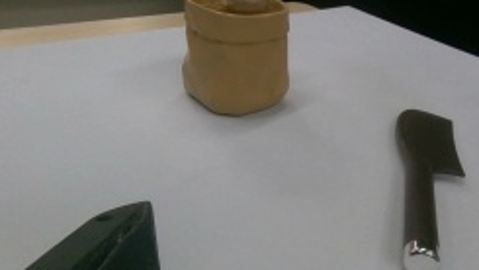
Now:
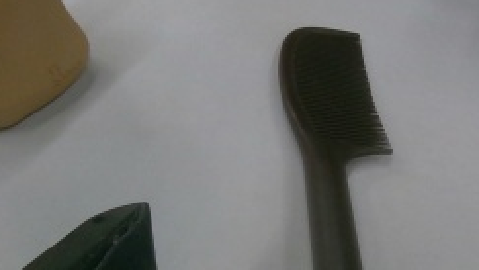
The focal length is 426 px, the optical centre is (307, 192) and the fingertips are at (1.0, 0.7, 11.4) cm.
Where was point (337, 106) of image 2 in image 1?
[431, 147]
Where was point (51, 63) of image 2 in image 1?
[272, 87]
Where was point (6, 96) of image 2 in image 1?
[246, 97]
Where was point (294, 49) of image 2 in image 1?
[408, 116]
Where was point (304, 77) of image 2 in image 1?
[412, 129]
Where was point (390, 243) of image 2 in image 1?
[456, 220]
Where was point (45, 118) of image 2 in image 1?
[256, 117]
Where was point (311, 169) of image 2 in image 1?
[410, 172]
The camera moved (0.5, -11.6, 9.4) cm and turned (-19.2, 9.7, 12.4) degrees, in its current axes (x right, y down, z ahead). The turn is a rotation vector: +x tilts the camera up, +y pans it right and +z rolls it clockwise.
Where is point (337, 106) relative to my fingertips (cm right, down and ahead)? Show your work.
In image 1: (431, 147)
Lens distortion: small
Without the rotation = (431, 147) rotated by (19.2, -9.7, -12.4) degrees = (335, -24)
Disparity in y = -24 − 106 = -130 px
Pixels from centre = -24 − 192 = -216 px
Depth = (focal length × move down − pixels from centre × move ahead) / disparity = (426 × (-11.6) − (-216) × 9.4) / (-130) = (-4941.6 − (-2030.4)) / (-130) = -2911.2 / (-130) = 22.4 cm
Right of the camera = (x − centre x) × depth / focal length = (337 − 307) × 22.4 / 426 = 1.6 cm
Down from the camera = (y − centre y) × depth / focal length = (106 − 192) × 22.4 / 426 = -4.5 cm
From the fingertips = (right, down, depth) − fingertips = (1.6, -4.5, 22.4) − (1.0, 0.7, 11.4) = (0.6, -5.2, 11.0) cm
Between the fingers? no
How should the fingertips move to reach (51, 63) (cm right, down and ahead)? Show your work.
In image 1: (272, 87)
Lens distortion: small
Without the rotation = (272, 87) rotated by (19.2, -9.7, -12.4) degrees = (142, -70)
Disparity in y = -70 − 63 = -133 px
Pixels from centre = -70 − 192 = -262 px
Depth = (focal length × move down − pixels from centre × move ahead) / disparity = (426 × (-11.6) − (-262) × 9.4) / (-133) = (-4941.6 − (-2462.8)) / (-133) = -2478.8 / (-133) = 18.6 cm
Right of the camera = (x − centre x) × depth / focal length = (51 − 307) × 18.6 / 426 = -11.2 cm
Down from the camera = (y − centre y) × depth / focal length = (63 − 192) × 18.6 / 426 = -5.6 cm
From the fingertips = (right, down, depth) − fingertips = (-11.2, -5.6, 18.6) − (1.0, 0.7, 11.4) = (-12.2, -6.3, 7.2) cm
Between the fingers? no
